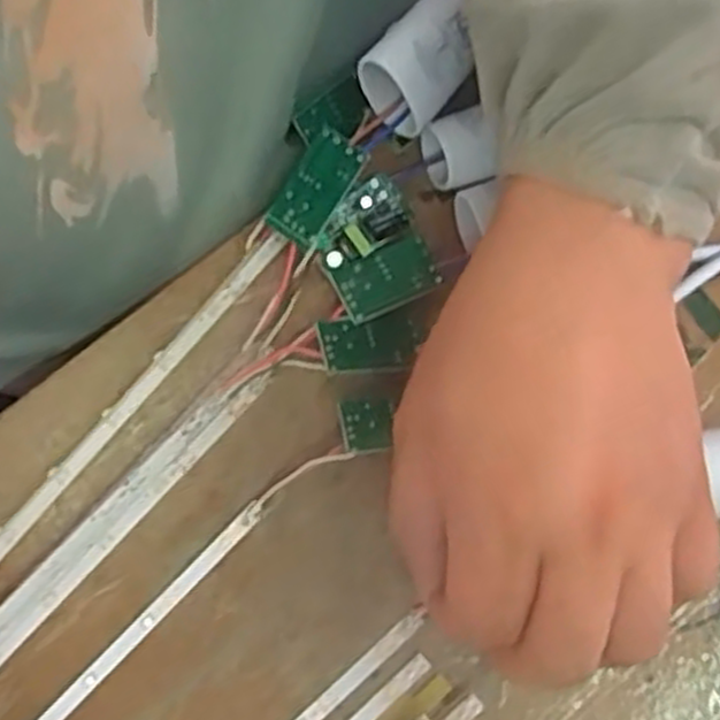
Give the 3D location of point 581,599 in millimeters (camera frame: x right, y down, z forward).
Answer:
(59, 64, 224)

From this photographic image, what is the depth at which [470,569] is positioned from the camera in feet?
0.75

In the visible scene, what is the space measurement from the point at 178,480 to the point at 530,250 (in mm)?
143

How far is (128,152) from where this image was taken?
0.29 meters

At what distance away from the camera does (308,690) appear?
28.1cm

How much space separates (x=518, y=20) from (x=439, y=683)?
0.664ft

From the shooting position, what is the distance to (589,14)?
229 millimetres

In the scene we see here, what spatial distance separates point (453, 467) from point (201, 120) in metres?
0.15

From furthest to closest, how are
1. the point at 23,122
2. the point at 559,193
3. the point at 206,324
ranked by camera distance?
the point at 206,324 → the point at 23,122 → the point at 559,193

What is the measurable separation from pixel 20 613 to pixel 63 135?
15.3cm

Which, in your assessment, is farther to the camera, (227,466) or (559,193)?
(227,466)

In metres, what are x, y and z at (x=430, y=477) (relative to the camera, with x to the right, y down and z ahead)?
(0.020, 0.034, 0.244)

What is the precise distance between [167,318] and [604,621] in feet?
0.59

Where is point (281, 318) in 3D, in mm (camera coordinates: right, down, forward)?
(-27, -14, 307)

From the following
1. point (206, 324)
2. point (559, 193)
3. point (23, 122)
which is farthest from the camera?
point (206, 324)

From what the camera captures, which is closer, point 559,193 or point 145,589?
point 559,193

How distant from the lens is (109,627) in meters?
0.29

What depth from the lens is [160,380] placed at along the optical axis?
12.17 inches

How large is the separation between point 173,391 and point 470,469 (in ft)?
0.41

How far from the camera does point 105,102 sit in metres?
0.28

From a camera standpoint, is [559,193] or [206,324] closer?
[559,193]

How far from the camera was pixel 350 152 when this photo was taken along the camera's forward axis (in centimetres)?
29.9

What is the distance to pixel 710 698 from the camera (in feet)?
0.91
